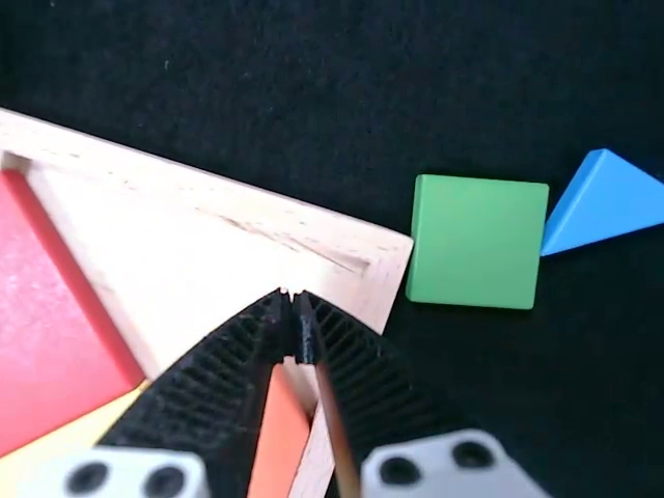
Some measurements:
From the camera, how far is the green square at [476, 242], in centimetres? Approximately 13.1 cm.
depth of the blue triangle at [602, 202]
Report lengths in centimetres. Depth: 13.2 cm.
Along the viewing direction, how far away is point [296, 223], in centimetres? I'd say 13.0 cm.
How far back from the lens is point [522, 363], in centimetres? That's 14.5 cm.
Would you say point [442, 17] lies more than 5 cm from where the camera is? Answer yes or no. Yes.
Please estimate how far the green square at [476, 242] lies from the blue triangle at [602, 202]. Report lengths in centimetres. approx 3.7 cm
